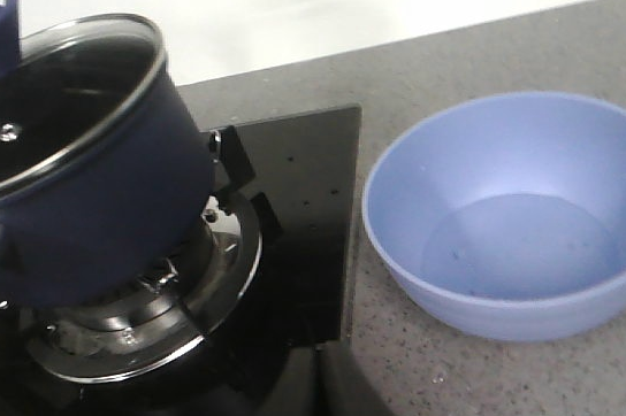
Where, right or left, would the light blue bowl at <524, 212> be in a top-bottom flipped copy of the picture?

right

Suppose the burner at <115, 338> was the goal and the gripper had been traveling to the right as the camera sees it. Has it stopped short or overshot?

overshot

If something struck the burner on its right as seen in the photo, would the burner move toward the middle or the edge of the frame?

the edge

